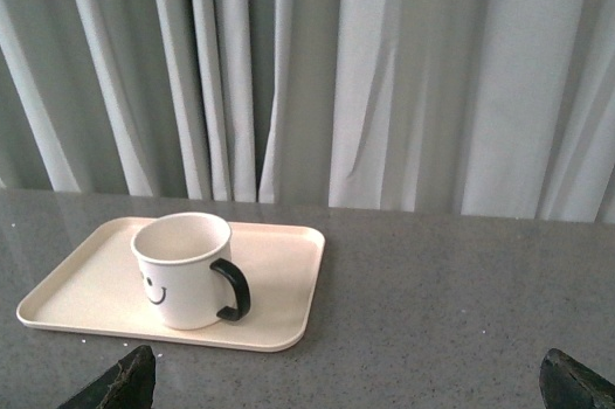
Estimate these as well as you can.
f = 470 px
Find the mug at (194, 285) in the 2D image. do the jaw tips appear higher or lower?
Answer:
lower
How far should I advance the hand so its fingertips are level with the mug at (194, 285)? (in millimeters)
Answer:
274 millimeters
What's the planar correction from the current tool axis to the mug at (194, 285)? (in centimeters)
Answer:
left by 11.3 centimeters, down by 16.3 centimeters
